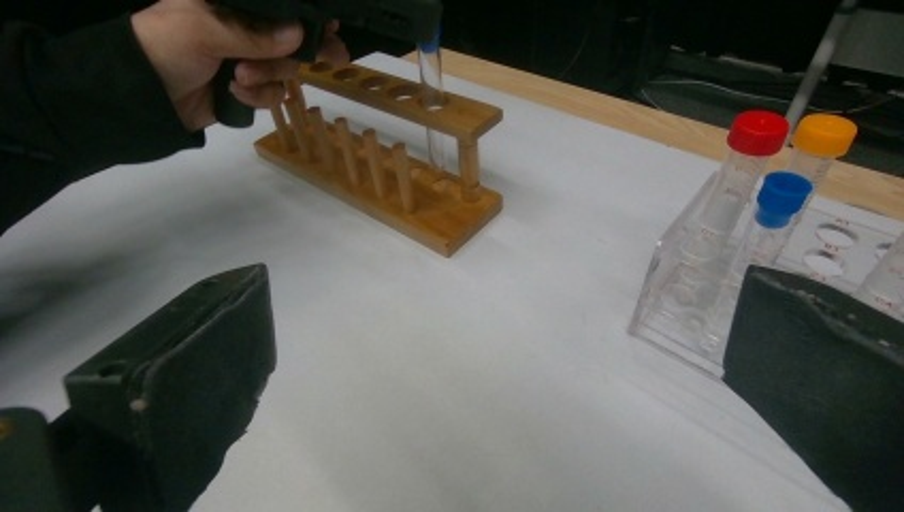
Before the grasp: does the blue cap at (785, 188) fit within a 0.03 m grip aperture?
Yep.
